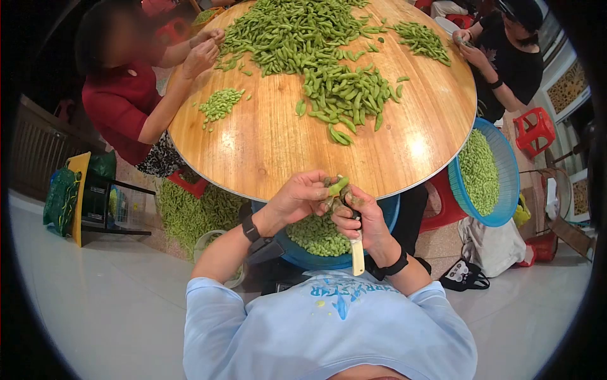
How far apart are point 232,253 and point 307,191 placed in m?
0.175

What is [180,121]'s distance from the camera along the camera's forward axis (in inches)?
18.74

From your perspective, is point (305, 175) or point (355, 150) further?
point (355, 150)

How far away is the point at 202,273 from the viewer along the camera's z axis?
31.2cm

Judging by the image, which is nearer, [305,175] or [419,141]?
[305,175]

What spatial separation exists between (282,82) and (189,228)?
1.178m

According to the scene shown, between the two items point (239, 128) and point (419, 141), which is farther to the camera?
point (239, 128)

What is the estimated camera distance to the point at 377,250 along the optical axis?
12.65 inches

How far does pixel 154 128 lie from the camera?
44.2 cm

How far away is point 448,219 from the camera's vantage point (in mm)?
670

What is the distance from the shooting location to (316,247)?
558mm

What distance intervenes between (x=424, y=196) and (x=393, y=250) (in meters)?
0.329

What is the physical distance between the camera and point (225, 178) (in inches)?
16.47

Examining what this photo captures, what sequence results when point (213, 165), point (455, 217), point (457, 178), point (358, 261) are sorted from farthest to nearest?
point (455, 217) > point (457, 178) > point (213, 165) > point (358, 261)

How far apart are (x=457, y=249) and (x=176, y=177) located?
2062 mm

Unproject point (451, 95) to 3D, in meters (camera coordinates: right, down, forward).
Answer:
(0.421, -0.256, 0.403)

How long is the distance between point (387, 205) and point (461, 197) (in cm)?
28.6

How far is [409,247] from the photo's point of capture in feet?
1.673

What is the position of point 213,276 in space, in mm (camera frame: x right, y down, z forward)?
(-179, 179, 312)

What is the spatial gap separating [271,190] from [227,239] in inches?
5.31

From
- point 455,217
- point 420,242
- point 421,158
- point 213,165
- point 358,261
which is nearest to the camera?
point 358,261

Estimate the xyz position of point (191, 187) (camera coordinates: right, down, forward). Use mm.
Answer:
(-829, 30, 1225)

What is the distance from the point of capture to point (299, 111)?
0.426 meters
